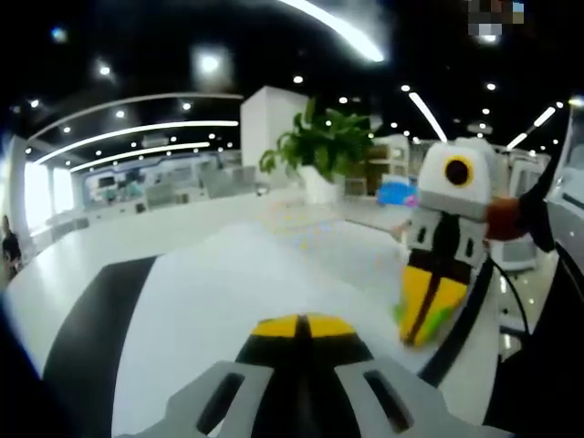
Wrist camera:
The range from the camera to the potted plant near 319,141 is 0.5 m.
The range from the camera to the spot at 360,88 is 2.8 m.
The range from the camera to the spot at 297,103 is 3.0 m.
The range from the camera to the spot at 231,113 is 3.7 m.
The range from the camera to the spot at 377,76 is 2.4 m.
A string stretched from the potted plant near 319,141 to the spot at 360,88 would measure 3.4 m.
